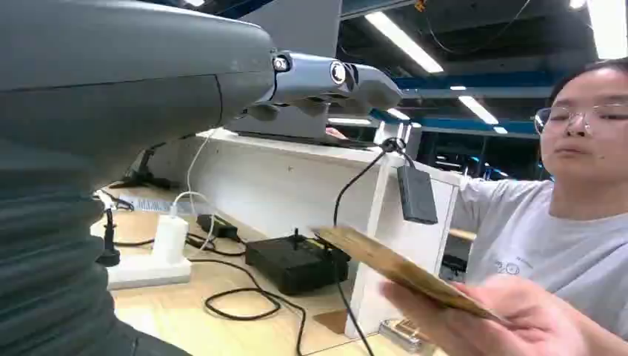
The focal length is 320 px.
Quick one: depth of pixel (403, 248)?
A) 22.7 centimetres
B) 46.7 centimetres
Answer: B)
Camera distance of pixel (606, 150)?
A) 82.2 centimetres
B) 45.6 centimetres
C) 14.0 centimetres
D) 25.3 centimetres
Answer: B)
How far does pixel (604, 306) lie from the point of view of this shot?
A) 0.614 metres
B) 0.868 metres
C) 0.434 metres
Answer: C)
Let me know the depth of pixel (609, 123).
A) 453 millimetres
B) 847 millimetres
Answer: A)
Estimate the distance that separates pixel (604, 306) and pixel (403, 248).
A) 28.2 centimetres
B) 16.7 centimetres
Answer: A)
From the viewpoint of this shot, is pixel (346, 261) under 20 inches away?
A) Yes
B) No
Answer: B)
